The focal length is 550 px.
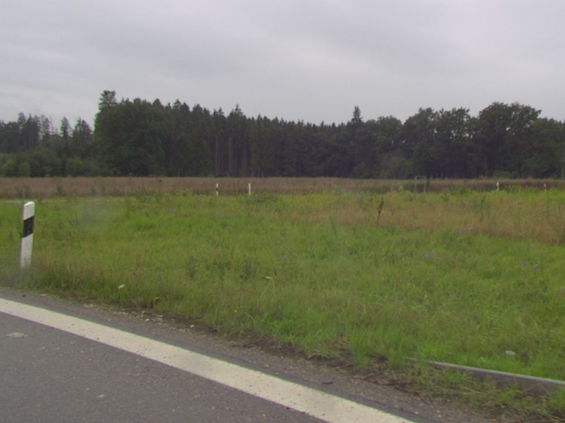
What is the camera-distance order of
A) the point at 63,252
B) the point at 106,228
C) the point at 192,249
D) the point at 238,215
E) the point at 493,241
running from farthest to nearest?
the point at 238,215, the point at 106,228, the point at 63,252, the point at 192,249, the point at 493,241

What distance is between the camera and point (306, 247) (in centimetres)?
941

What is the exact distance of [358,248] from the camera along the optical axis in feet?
31.1

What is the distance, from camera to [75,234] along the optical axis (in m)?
13.2

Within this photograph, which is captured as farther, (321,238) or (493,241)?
(321,238)

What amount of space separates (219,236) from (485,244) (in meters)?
5.61

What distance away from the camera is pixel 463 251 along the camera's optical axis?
8235mm

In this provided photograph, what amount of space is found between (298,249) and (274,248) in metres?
0.94

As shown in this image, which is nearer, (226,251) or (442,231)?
(226,251)

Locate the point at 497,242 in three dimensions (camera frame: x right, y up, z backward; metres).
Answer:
(3.94, -0.56, -9.71)

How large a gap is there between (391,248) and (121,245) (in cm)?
536

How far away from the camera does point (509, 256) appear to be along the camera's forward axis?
845 cm

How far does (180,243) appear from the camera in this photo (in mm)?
11072

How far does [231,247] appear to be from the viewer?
10569 millimetres

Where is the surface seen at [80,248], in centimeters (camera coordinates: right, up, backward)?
(-386, -67, -1119)

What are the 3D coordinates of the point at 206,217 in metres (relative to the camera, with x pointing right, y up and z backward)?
(-2.04, -0.16, -15.44)

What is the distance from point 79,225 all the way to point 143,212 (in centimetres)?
280

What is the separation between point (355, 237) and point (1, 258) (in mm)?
6093

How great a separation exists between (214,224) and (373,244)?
4.43 meters

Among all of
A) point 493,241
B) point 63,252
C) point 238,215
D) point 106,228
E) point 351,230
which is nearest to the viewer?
point 493,241

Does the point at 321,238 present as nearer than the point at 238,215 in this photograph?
Yes

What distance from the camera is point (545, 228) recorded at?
11.0 metres

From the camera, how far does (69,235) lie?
12.5m
